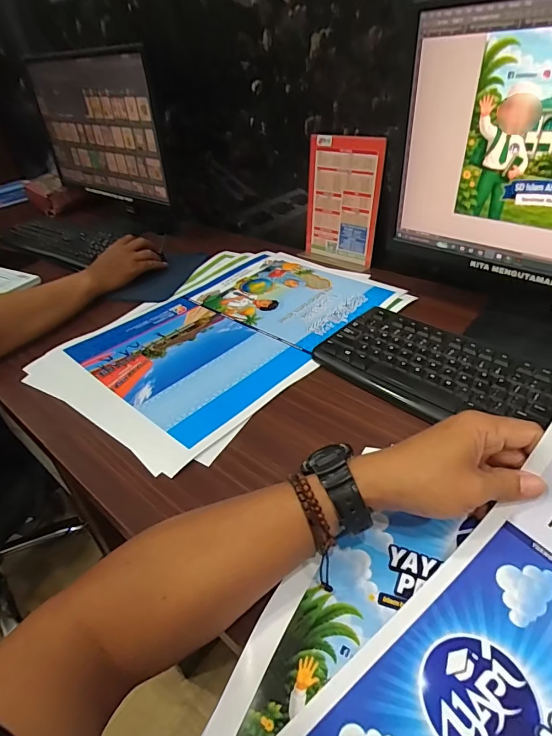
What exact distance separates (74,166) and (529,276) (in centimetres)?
111.7

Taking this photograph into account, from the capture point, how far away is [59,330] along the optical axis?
660 millimetres

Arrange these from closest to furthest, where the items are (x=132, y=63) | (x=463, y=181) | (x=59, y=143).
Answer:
(x=463, y=181) < (x=132, y=63) < (x=59, y=143)

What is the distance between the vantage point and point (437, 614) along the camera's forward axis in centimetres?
28.5

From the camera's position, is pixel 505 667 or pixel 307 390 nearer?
pixel 505 667

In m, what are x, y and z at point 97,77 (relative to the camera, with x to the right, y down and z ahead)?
(-0.377, -0.615, 0.877)

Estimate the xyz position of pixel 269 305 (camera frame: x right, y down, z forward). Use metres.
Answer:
(-0.010, -0.103, 0.683)

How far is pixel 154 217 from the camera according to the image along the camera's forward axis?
102.0 cm

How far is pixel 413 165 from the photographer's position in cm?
56.7

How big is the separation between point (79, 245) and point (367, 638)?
1.087 meters

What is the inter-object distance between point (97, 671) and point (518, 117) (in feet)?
2.068

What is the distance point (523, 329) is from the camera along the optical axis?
0.542m

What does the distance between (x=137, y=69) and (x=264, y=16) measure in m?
0.249

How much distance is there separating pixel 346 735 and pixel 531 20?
24.80 inches

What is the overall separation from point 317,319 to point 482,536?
0.393 m

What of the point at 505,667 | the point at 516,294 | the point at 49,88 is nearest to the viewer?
the point at 505,667

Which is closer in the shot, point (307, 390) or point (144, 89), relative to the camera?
point (307, 390)

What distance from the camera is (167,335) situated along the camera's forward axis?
2.088 feet

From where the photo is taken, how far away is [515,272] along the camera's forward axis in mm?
536

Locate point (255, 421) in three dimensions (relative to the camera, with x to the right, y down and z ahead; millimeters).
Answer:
(-23, 61, 473)

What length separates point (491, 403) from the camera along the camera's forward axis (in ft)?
1.437

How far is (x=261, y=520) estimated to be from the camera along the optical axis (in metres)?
0.293

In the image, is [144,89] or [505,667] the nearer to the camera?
[505,667]
